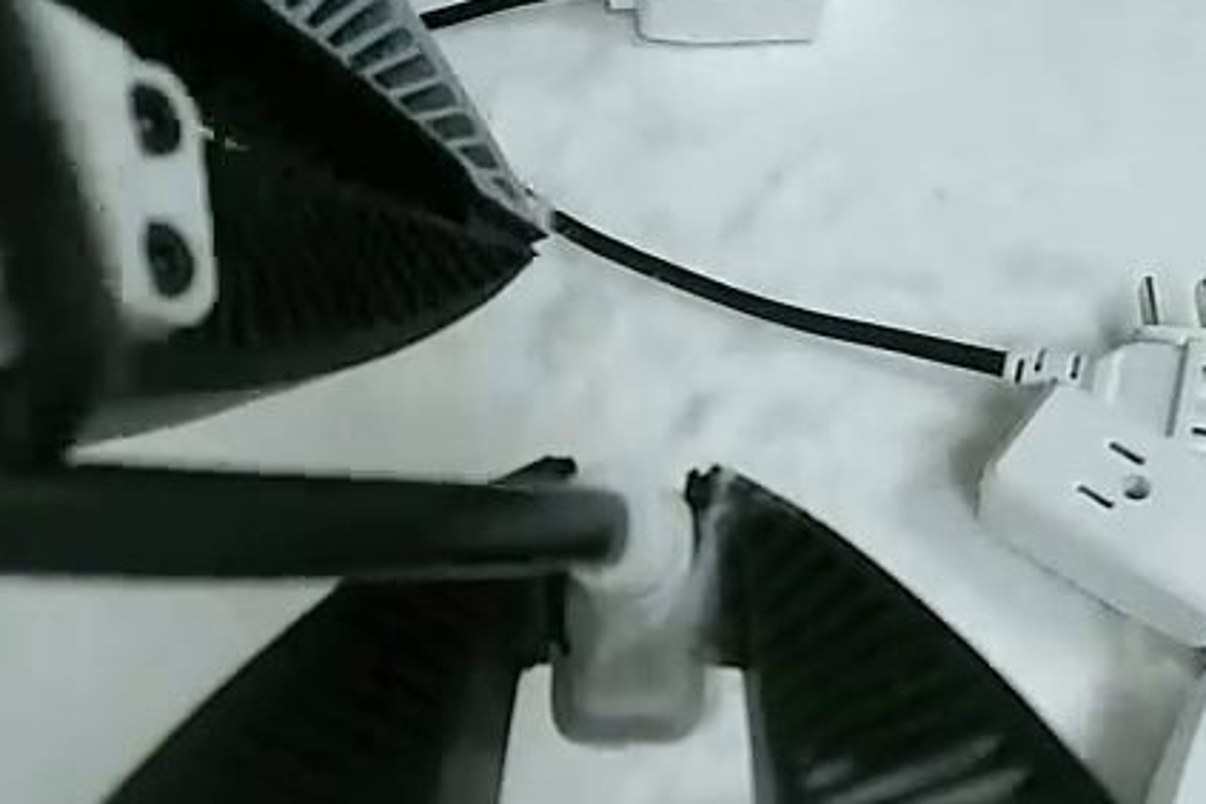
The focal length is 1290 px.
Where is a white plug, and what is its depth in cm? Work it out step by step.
Position in the image: (620, 651)
Edge pixels: (564, 614), (706, 618)
Apparent size = √((706 − 564)² + (618 − 614)²) = 142 px
Real size ≈ 1.3 cm
Depth = focal length × real size / apparent size = 1290 × 1.3 / 142 = 11.8 cm
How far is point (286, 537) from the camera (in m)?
0.076
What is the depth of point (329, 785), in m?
0.086
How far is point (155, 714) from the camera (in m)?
0.233
